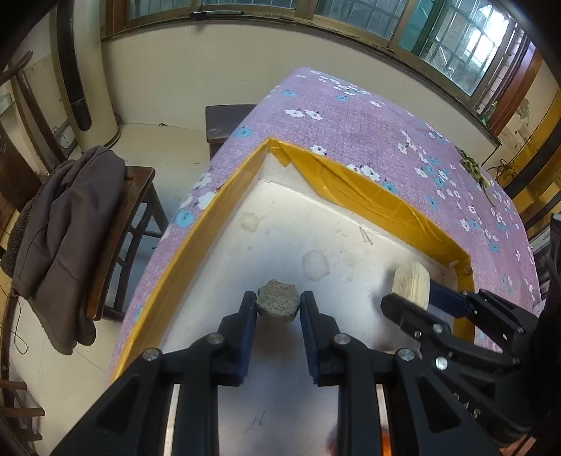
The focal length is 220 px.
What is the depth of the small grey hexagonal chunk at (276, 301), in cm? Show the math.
Actual span: about 2.2 cm
Endpoints: (272, 321), (282, 281)
Span in pixels = sqrt((282 - 272)^2 + (321 - 281)^2) = 41 px
Depth = focal length * actual span / span in pixels = 220 * 2.2 / 41 = 11.8 cm
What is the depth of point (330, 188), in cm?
16.5
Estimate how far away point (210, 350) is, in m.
0.070
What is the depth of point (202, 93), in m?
1.052
